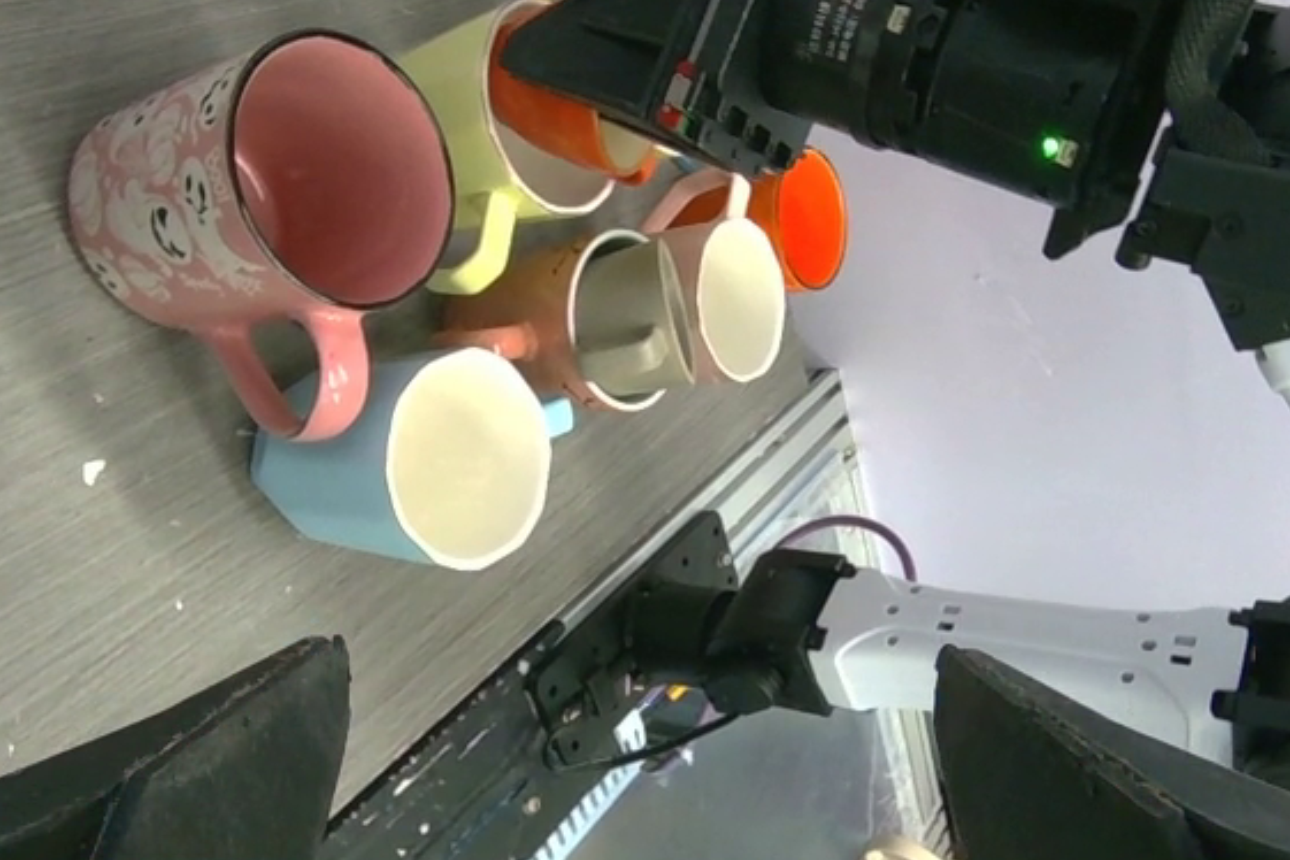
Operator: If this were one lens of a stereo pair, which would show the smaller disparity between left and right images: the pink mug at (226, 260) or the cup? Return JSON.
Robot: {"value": "the cup"}
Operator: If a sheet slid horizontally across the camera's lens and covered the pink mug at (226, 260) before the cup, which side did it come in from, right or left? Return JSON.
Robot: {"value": "left"}
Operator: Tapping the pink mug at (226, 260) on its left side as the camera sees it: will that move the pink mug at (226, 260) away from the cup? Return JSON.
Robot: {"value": "no"}
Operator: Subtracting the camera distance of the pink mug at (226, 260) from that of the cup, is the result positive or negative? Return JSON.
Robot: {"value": "positive"}
